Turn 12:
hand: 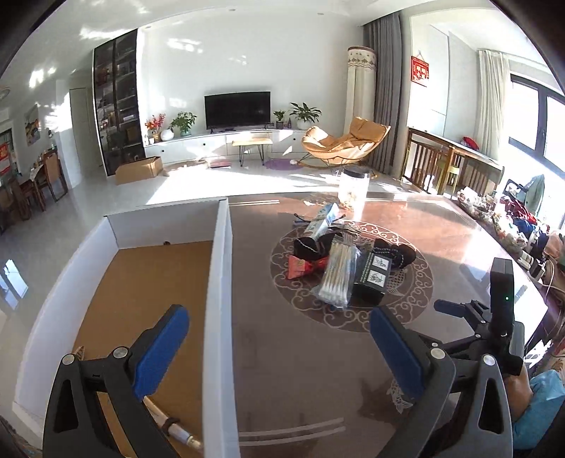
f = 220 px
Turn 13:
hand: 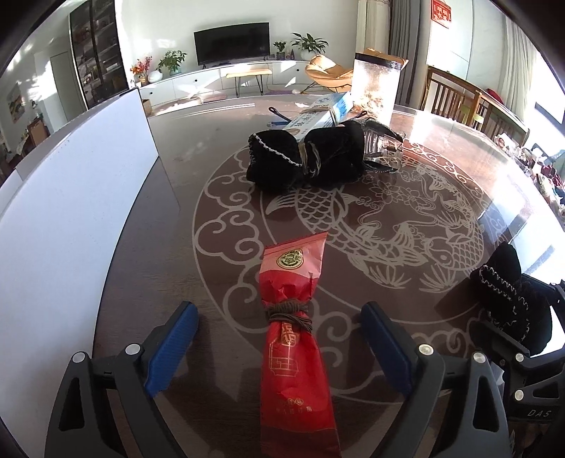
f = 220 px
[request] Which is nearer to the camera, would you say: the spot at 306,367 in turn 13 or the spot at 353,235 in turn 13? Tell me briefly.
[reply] Looks like the spot at 306,367 in turn 13.
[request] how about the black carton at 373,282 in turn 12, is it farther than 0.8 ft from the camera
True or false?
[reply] true
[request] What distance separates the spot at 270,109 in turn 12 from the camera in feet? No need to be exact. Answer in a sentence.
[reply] The depth is 9 ft.
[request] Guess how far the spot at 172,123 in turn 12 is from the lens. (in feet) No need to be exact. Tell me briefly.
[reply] Around 8 ft.
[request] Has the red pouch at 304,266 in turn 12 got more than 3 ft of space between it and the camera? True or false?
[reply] false
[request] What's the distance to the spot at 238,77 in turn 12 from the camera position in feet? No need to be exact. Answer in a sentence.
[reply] The camera is 8 ft from the spot at 238,77 in turn 12.
